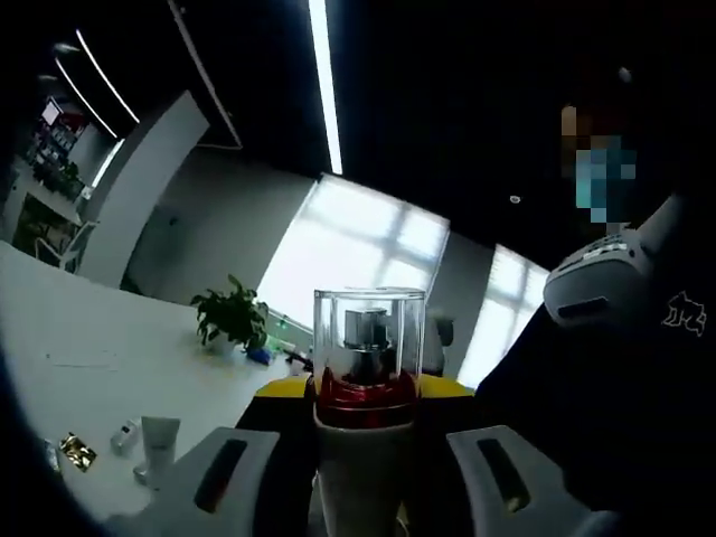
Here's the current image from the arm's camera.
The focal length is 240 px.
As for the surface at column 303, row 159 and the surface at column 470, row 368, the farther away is the surface at column 303, row 159.
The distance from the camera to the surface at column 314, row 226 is 2.76 m.
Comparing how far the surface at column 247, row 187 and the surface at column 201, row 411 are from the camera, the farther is the surface at column 247, row 187.
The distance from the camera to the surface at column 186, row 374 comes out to 0.56 m.
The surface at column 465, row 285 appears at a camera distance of 2.60 m.
